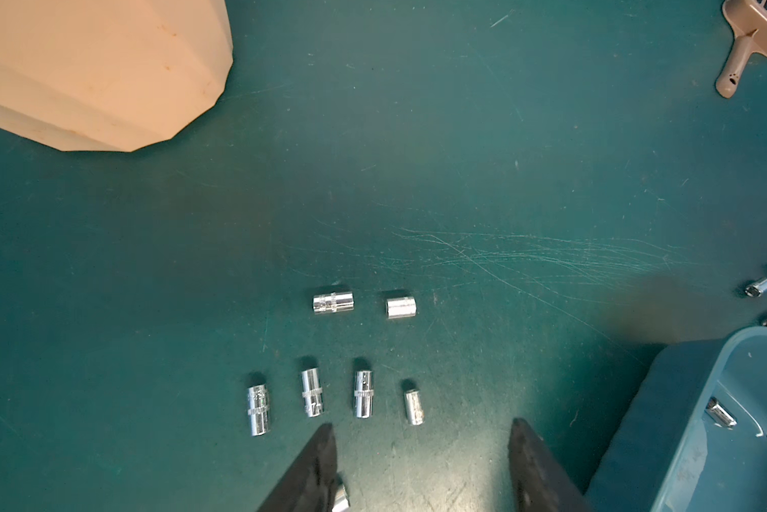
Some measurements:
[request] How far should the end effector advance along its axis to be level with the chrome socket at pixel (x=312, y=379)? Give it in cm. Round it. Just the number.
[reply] 8
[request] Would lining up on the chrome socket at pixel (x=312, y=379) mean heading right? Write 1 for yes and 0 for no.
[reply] 0
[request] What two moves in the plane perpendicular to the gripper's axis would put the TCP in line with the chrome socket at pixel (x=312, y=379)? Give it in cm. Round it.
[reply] 7 left / 8 down
